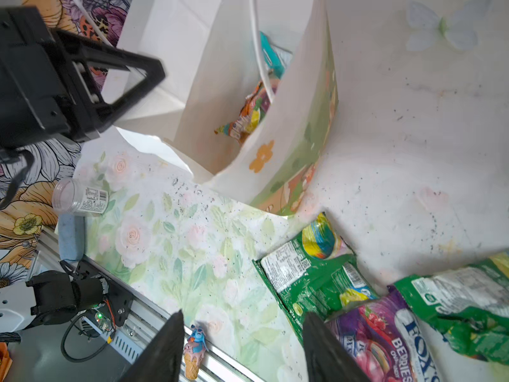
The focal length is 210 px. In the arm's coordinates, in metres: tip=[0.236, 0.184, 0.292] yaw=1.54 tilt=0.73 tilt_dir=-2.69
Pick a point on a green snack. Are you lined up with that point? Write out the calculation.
Green snack: pixel (311, 277)
Where the gripper would land if it went straight down: (304, 265)
Error right in the picture ≈ 0.010 m
Error up in the picture ≈ -0.016 m
Picture right, in the arm's axes = (cos(yaw), sin(yaw)) = (cos(1.54), sin(1.54)) = (0.031, 1.000)
Picture up, in the arm's axes = (-sin(yaw), cos(yaw)) = (-1.000, 0.031)
Move = error right × picture right + error up × picture up = 0.010 × (0.031, 1.000) + (-0.016) × (-1.000, 0.031) = (0.016, 0.010) m
Target = tip + move = (0.236, 0.184) + (0.016, 0.010) = (0.252, 0.194) m
Length of the move = √(0.016² + 0.010²) = 0.019 m
Lined up (within 0.02 m)? 0.019 < 0.02, so yes
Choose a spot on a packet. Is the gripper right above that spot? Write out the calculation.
Packet: pixel (377, 332)
Where the gripper would land if it went straight down: (304, 265)
Error right in the picture ≈ 0.088 m
Error up in the picture ≈ -0.075 m
Picture right, in the arm's axes = (cos(yaw), sin(yaw)) = (cos(1.54), sin(1.54)) = (0.031, 1.000)
Picture up, in the arm's axes = (-sin(yaw), cos(yaw)) = (-1.000, 0.031)
Move = error right × picture right + error up × picture up = 0.088 × (0.031, 1.000) + (-0.075) × (-1.000, 0.031) = (0.078, 0.086) m
Target = tip + move = (0.236, 0.184) + (0.078, 0.086) = (0.314, 0.270) m
Length of the move = √(0.078² + 0.086²) = 0.116 m
Lined up (within 0.02 m)? 0.116 ≥ 0.02, so no
